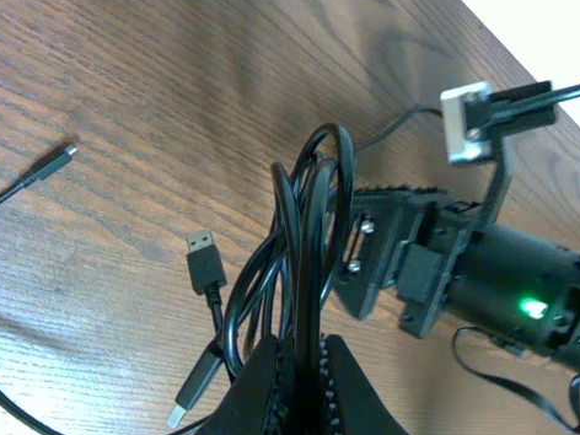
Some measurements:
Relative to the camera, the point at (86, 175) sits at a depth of 25.2 centimeters.
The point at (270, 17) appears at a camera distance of 30.7 centimeters.
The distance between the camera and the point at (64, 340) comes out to 25.2 centimeters.
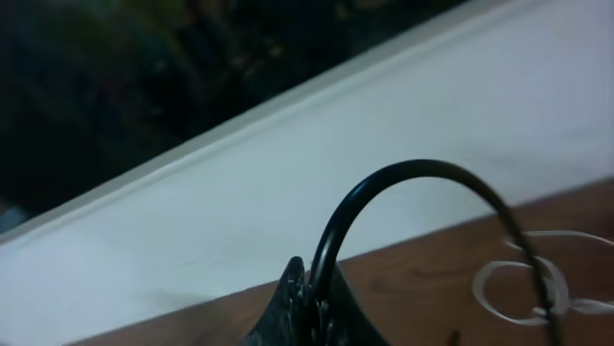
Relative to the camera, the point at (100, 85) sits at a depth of 80.4 centimeters.
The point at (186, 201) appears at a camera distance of 61.8 centimeters.
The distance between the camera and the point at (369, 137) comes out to 53.2 centimeters.
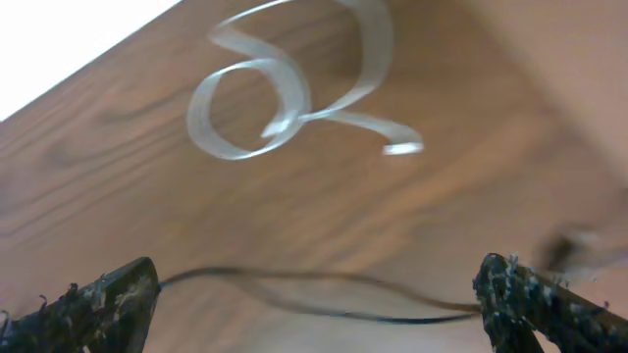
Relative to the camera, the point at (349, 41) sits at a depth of 32.0 centimeters.
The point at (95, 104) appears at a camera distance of 36.4 centimeters.
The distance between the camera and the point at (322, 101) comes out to 31.7 centimeters.
